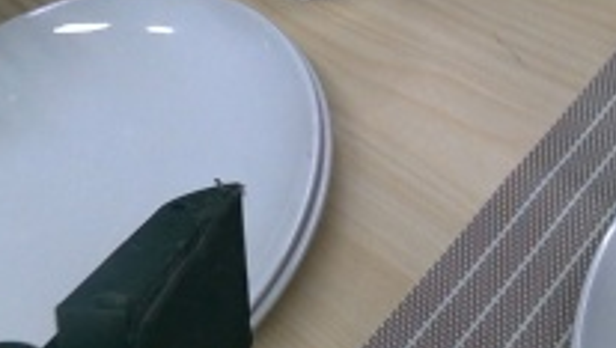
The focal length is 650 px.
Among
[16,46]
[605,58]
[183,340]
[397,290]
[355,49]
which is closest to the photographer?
[183,340]

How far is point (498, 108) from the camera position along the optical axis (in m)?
0.253

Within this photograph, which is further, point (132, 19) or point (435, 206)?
point (132, 19)

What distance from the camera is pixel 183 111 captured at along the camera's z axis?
0.287 meters

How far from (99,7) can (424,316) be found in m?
0.209

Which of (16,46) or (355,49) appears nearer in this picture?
(355,49)

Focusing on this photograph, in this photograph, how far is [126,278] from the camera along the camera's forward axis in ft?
0.239

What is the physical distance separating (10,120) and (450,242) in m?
0.204

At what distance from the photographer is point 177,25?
0.303m

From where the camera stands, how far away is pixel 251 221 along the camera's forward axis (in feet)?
0.790

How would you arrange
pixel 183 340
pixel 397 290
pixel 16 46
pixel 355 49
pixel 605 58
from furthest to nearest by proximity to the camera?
pixel 16 46 > pixel 355 49 > pixel 605 58 > pixel 397 290 > pixel 183 340

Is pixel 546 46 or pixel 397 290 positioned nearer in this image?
pixel 397 290

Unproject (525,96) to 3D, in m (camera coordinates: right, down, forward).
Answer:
(0.088, -0.031, 0.252)

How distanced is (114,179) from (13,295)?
2.20 inches

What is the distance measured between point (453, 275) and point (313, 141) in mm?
70

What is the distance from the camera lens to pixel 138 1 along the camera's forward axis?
0.311m

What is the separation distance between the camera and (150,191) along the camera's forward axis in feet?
0.882

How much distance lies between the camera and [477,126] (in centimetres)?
25.1

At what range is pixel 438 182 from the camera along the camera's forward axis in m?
0.242

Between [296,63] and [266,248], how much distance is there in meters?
0.080

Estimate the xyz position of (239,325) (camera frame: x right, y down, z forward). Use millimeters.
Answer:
(-9, 22, 95)

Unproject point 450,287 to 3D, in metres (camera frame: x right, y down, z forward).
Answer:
(0.050, 0.039, 0.218)

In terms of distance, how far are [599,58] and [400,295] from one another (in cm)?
13.0
